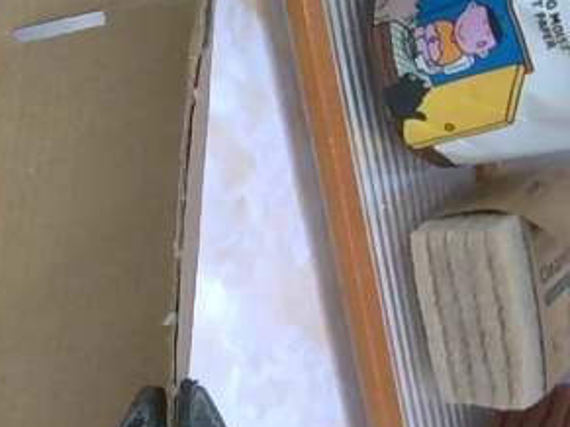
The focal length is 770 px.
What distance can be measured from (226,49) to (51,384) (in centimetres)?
18.2

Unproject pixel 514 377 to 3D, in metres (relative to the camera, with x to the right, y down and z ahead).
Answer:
(0.115, 0.083, 0.395)

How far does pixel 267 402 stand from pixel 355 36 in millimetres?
178

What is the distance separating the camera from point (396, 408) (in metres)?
0.377

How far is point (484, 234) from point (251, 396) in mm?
142

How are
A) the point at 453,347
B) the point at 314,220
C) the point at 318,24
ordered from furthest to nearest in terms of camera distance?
the point at 453,347
the point at 314,220
the point at 318,24

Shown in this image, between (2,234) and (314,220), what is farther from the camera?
(314,220)

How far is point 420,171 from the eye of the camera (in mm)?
426

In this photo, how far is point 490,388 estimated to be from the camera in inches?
15.93

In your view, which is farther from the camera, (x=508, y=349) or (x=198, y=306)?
(x=508, y=349)

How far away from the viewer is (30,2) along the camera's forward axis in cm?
21.7

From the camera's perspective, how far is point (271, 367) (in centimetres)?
33.6

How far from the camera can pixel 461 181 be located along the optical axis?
467mm

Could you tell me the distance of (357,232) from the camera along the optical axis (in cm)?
35.7

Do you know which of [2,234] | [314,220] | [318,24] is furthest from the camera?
[314,220]

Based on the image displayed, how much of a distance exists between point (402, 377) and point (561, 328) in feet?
0.310

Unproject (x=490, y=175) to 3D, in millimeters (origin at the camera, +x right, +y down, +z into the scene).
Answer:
(122, -22, 484)

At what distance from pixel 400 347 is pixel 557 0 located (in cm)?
17.4

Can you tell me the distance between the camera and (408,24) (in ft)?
1.220

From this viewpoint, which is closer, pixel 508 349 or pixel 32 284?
pixel 32 284

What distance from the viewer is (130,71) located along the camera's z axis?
204mm

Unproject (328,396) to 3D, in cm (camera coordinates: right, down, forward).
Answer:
(2.1, 8.9, 37.0)

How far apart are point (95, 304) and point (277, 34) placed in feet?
0.660
